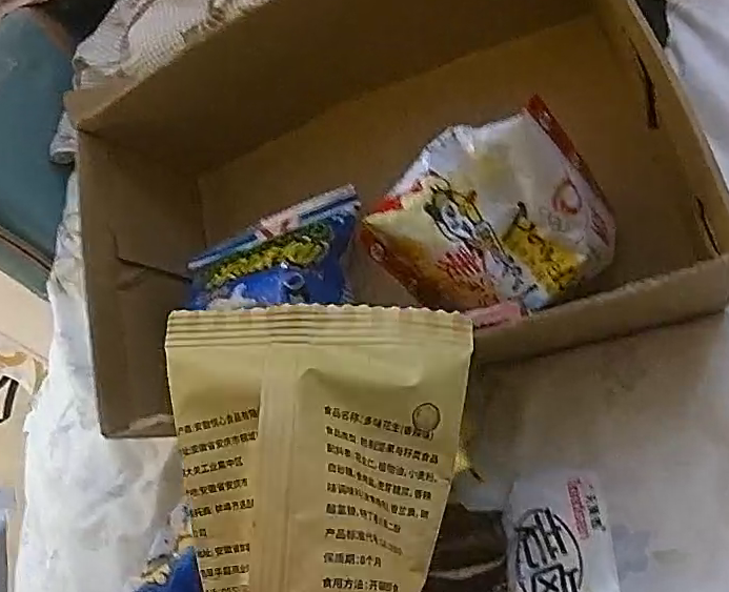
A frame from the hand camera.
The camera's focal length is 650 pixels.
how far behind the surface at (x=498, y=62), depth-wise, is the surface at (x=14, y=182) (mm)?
321mm
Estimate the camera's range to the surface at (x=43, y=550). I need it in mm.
399mm
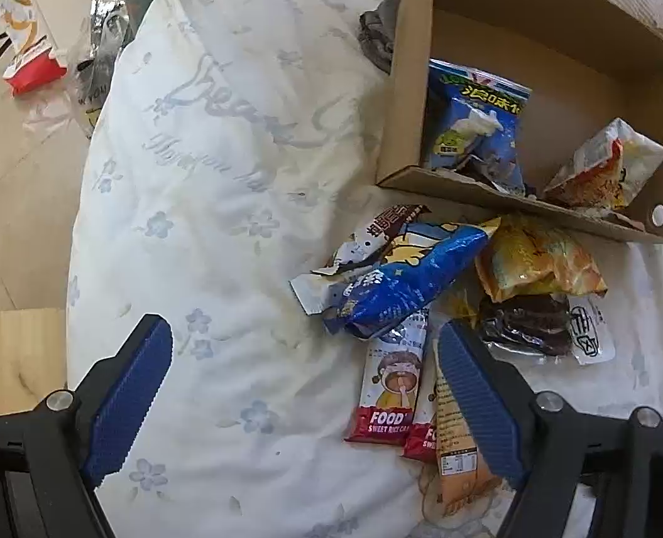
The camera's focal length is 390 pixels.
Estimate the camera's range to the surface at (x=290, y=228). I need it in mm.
260mm
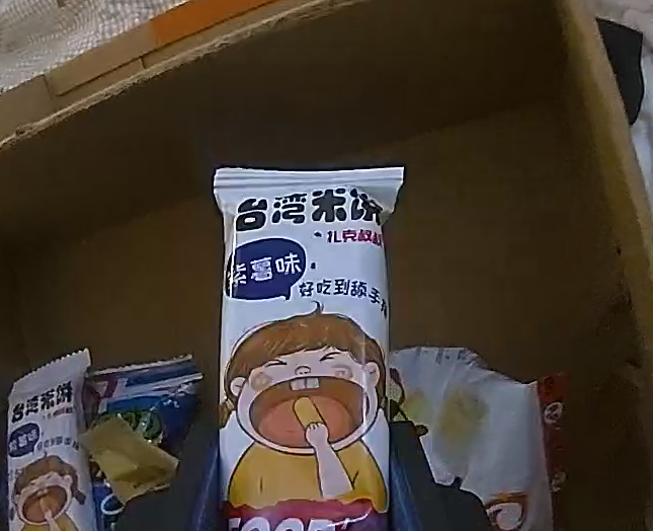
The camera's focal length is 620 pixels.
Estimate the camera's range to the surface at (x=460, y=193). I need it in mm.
226mm
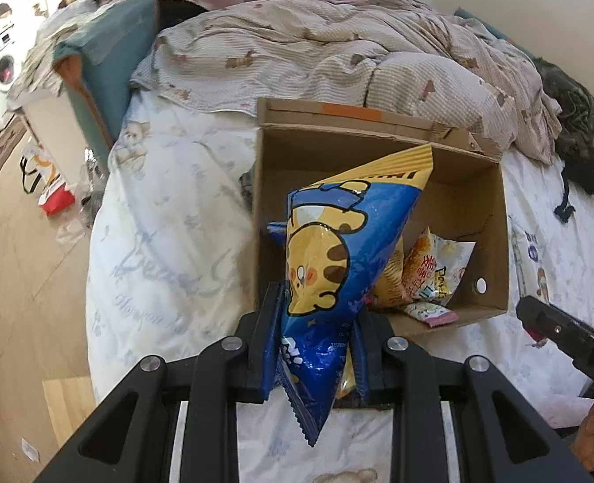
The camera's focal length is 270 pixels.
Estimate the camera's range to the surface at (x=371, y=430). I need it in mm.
242mm
